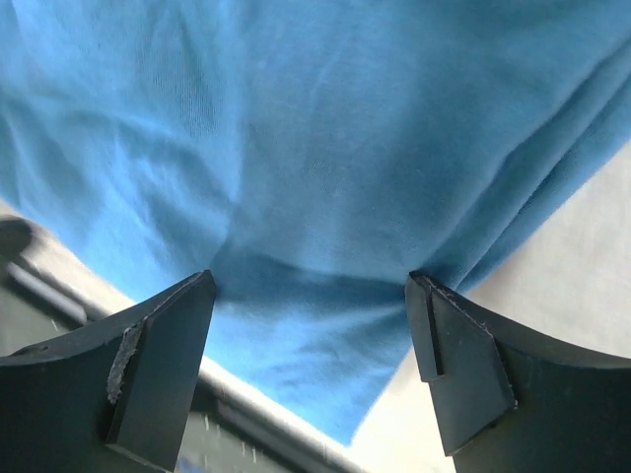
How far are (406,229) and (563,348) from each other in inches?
2.68

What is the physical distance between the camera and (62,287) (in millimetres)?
253

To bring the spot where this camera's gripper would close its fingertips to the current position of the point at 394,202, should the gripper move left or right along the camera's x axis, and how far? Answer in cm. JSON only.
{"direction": "right", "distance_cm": 3.0}

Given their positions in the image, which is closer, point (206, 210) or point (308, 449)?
point (206, 210)

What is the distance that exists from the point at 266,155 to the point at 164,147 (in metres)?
0.045

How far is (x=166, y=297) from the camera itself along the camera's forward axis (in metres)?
0.113

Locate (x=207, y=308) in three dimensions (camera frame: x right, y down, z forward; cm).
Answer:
(-4.0, 2.7, 14.2)

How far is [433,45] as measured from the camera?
11.3 centimetres

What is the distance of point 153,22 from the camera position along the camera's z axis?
0.131m

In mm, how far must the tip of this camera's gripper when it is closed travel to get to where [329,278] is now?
10

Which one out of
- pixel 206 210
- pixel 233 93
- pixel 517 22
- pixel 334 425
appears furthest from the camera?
pixel 334 425

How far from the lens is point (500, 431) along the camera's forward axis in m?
0.078

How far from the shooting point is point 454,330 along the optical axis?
104 millimetres

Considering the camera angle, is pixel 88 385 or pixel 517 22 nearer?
pixel 88 385

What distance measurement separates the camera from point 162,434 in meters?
0.102

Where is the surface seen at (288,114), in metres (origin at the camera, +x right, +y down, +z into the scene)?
(-0.010, -0.041, 0.132)

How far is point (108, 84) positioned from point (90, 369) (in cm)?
11.9

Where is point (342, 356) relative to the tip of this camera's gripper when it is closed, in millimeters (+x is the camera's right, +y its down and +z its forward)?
(14, 35, 19)

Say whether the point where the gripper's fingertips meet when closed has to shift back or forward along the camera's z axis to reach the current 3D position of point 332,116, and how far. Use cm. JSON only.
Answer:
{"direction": "back", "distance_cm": 2.1}

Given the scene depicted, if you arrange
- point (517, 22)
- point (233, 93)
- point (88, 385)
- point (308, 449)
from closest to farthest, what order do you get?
point (88, 385)
point (517, 22)
point (233, 93)
point (308, 449)

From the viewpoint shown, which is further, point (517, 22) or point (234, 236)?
point (234, 236)

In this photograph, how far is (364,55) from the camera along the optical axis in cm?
11.9

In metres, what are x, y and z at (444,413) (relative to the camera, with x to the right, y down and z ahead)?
(0.037, 0.052, 0.112)

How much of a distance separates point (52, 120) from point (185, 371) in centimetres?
13.0

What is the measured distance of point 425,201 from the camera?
5.20 inches

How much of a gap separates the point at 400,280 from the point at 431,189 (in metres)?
0.037

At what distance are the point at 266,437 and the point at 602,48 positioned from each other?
24.8 centimetres
